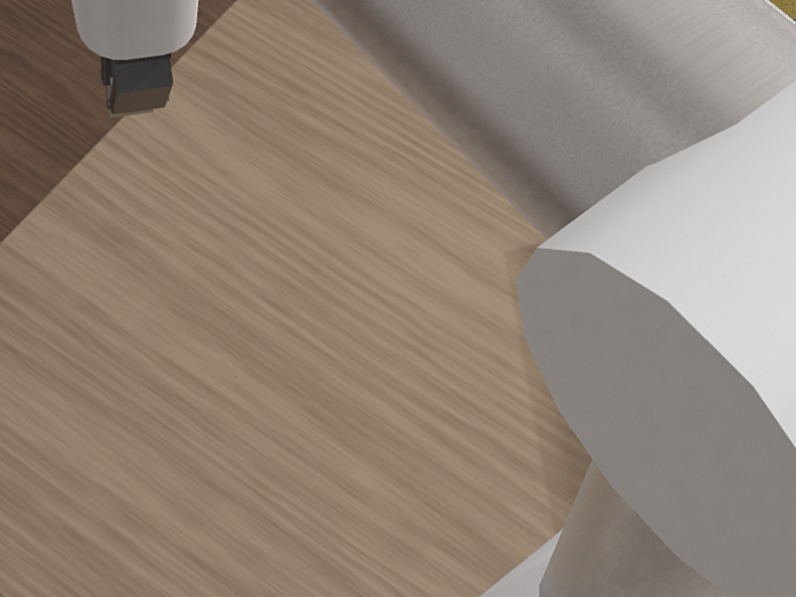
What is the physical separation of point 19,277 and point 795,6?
508 millimetres

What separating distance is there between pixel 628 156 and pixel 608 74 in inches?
0.78

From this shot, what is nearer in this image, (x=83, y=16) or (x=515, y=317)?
(x=83, y=16)

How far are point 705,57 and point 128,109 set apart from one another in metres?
0.42

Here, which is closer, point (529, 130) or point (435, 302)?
point (529, 130)

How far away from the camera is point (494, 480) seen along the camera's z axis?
88.8 cm

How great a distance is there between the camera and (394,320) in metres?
0.93

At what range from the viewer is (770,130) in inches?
12.62

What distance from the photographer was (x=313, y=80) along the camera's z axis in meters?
1.01

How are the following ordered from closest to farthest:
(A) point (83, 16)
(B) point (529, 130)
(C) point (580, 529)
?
(B) point (529, 130) < (C) point (580, 529) < (A) point (83, 16)

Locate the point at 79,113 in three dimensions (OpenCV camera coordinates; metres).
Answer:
(-0.381, -0.220, 1.916)

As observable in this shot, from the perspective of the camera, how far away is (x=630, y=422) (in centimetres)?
34.6

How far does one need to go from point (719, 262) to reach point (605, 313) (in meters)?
0.03

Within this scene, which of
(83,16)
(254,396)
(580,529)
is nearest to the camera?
(580,529)

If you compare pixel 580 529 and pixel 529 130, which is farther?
pixel 580 529

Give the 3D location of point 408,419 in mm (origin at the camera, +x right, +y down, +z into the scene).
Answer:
(6, 68, 906)

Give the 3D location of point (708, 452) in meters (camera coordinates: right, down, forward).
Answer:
(0.062, 0.031, 0.321)

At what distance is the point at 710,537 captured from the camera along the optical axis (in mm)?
348

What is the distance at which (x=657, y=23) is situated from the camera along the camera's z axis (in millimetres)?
349

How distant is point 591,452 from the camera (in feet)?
1.24

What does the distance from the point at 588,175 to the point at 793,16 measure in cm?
71.6

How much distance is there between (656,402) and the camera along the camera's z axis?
12.90 inches

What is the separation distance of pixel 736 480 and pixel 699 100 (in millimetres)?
80
